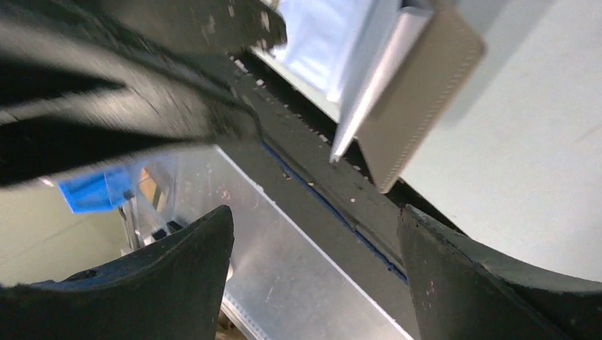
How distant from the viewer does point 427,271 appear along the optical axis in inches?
4.24

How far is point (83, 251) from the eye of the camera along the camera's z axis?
1.617 metres

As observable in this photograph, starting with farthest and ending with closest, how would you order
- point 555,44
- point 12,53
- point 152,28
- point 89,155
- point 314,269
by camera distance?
point 314,269
point 555,44
point 152,28
point 89,155
point 12,53

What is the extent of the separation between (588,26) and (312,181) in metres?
0.219

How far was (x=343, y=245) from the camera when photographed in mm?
325

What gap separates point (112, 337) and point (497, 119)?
19.5 centimetres

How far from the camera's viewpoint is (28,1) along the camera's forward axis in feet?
0.231

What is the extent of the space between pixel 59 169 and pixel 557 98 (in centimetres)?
20.6

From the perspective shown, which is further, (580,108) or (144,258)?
(580,108)

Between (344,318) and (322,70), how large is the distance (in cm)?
28.8

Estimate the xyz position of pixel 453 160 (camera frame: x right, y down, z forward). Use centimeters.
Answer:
(9.7, -0.6, 21.2)

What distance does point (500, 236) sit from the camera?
215mm

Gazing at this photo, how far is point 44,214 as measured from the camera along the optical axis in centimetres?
137.3

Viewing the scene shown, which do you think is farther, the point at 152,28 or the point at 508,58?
the point at 508,58

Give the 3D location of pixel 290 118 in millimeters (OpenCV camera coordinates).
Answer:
(-9, -44, 293)

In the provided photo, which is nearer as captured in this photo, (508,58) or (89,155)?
(89,155)

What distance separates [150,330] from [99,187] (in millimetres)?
657

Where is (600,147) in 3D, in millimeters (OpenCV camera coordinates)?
(144, -11, 156)

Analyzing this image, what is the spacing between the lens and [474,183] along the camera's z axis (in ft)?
0.687

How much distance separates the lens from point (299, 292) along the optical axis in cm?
43.8

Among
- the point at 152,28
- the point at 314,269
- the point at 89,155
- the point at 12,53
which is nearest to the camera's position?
the point at 12,53

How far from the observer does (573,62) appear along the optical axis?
14.8cm

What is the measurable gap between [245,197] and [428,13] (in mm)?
308
